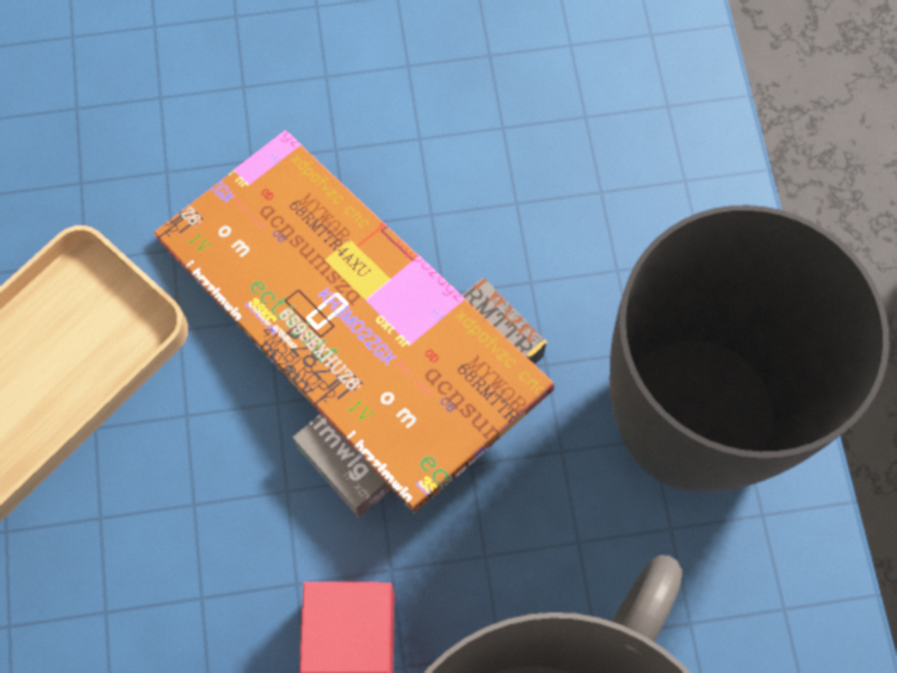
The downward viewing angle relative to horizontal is 71 degrees.
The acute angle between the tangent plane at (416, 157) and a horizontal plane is 0 degrees.
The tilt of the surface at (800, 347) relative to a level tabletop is 82 degrees.
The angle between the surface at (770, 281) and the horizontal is 84 degrees.
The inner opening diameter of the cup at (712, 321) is 7.6 cm.
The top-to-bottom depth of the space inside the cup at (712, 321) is 9.1 cm.
